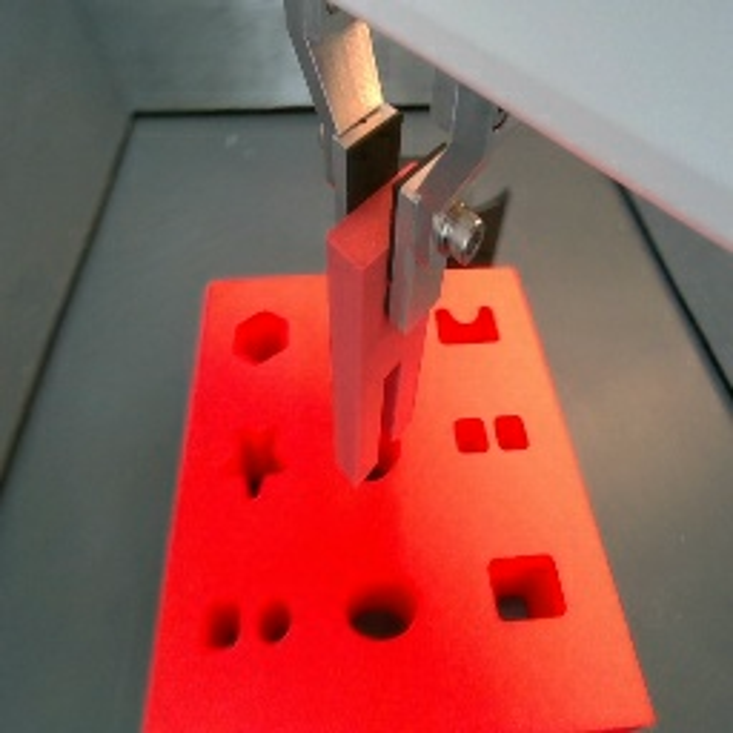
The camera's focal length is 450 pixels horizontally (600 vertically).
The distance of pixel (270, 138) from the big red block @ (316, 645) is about 42.6cm.
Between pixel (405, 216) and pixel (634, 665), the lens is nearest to pixel (405, 216).
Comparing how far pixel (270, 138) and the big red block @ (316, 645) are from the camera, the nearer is the big red block @ (316, 645).
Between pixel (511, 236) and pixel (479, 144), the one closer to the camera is pixel (479, 144).
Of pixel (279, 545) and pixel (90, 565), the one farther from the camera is pixel (90, 565).
